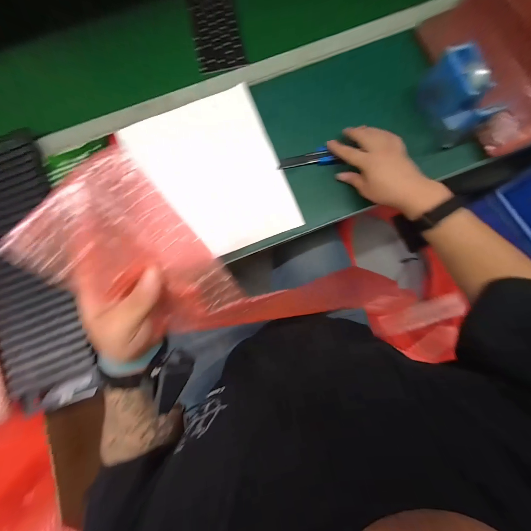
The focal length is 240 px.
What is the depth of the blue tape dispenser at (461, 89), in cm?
39.2
